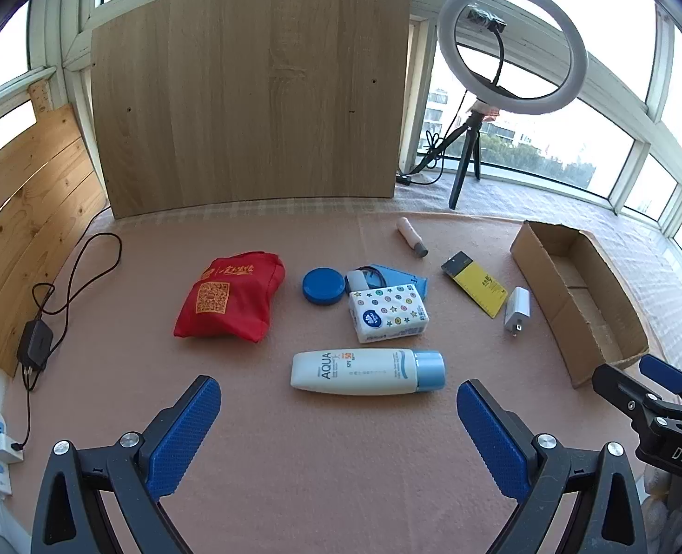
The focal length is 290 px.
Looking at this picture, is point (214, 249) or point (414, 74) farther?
point (414, 74)

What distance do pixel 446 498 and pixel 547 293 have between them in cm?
29.6

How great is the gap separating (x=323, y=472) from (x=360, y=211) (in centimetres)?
37.8

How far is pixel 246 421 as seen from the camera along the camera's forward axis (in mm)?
229

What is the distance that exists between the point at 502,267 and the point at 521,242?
0.052 m

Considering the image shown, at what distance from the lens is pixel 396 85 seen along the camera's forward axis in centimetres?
38.0

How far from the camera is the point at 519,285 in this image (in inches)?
14.59

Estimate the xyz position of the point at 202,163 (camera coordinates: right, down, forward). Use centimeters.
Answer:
(-23.2, -19.5, 41.9)

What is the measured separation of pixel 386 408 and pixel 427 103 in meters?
0.565

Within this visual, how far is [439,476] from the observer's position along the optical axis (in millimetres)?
201

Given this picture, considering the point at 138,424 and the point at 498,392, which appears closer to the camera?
the point at 138,424

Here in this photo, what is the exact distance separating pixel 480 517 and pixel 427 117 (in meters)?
0.667

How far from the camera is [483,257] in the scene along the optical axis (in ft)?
1.333

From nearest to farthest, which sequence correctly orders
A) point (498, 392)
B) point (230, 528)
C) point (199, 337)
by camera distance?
point (230, 528), point (498, 392), point (199, 337)

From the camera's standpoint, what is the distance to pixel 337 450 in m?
0.219

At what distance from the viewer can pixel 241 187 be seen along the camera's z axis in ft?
1.504

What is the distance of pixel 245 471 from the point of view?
197 mm

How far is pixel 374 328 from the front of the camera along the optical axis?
0.280m

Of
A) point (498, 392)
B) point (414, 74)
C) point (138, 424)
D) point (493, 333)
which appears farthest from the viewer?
point (414, 74)

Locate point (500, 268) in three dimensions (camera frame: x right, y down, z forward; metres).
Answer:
(0.245, -0.015, 0.392)

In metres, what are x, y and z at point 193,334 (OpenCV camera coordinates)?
(-0.156, 0.059, 0.270)

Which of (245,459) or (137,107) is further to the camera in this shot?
(137,107)

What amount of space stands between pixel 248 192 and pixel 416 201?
30.1 centimetres
